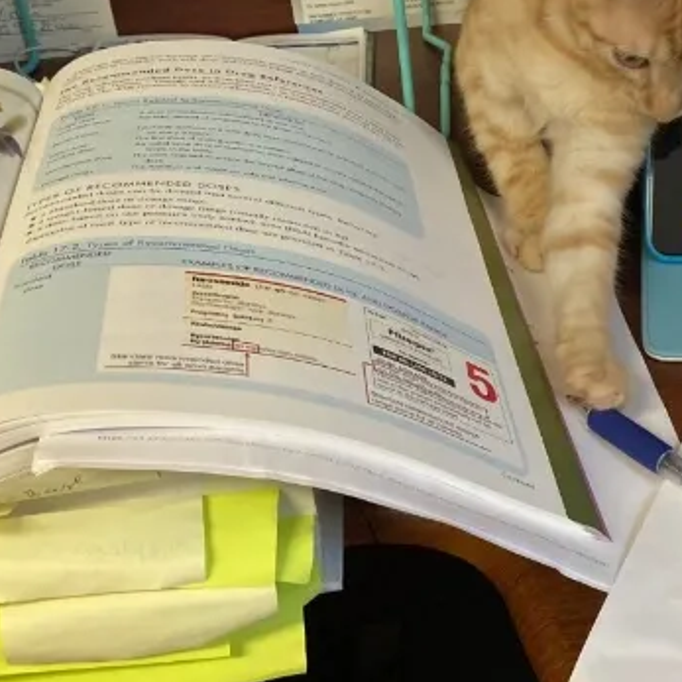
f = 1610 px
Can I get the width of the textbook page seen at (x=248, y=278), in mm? Roughly 188 mm
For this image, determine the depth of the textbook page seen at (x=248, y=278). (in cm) Roughly 57.6 cm
